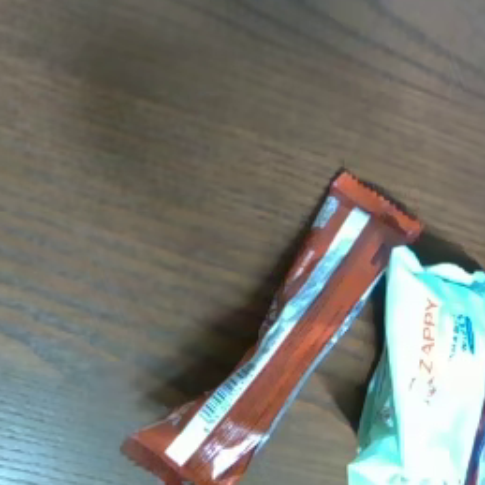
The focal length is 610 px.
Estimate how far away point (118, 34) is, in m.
0.311
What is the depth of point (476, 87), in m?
0.345
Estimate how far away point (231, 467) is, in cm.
25.3
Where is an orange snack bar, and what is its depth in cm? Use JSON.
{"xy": [195, 450], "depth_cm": 25.4}
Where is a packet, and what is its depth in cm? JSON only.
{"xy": [420, 420], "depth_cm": 26.3}
